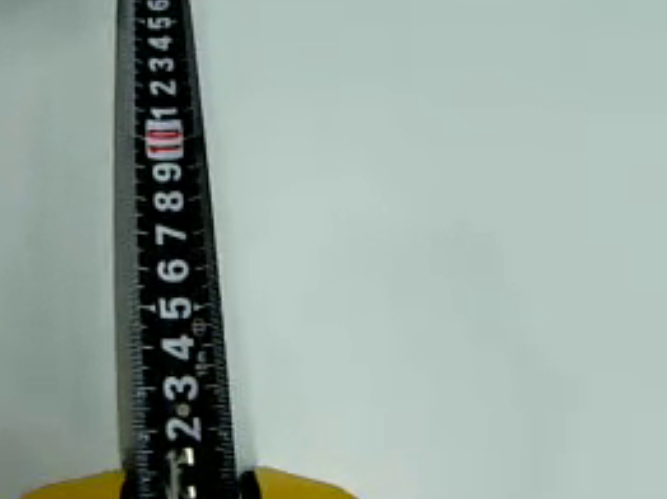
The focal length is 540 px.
Range to the spot at (x=479, y=421), in cm? Roughly is fine. Answer in a sentence.
The z-distance from the camera to the spot at (x=479, y=421) is 16 centimeters.
I'm trying to figure out how much farther back the spot at (x=637, y=248) is than the spot at (x=164, y=304). Any idea, in cm? Roughly is fine. Answer in a sentence.
Measured from the camera, the spot at (x=637, y=248) sits behind the spot at (x=164, y=304) by 8 centimeters.
What's farther from the viewpoint: the spot at (x=87, y=57) or the dark numbered blade at pixel (x=164, y=248)? Answer in a sentence.
Between the spot at (x=87, y=57) and the dark numbered blade at pixel (x=164, y=248), the one lying at greater depth is the spot at (x=87, y=57).
Is the spot at (x=1, y=383) set back farther from the camera than the spot at (x=294, y=268)?
No
How far off is the spot at (x=245, y=375) from whoever took this picture, in cm? Roughly is fine. Answer in a sentence.
From the lens, the spot at (x=245, y=375) is about 14 centimeters away.
Could you work out the distance between the dark numbered blade at pixel (x=164, y=248) and the spot at (x=87, y=57), in cm? Roughly is fine. Answer in a sentence.
In the real scene, the dark numbered blade at pixel (x=164, y=248) and the spot at (x=87, y=57) are separated by 9 centimeters, point to point.
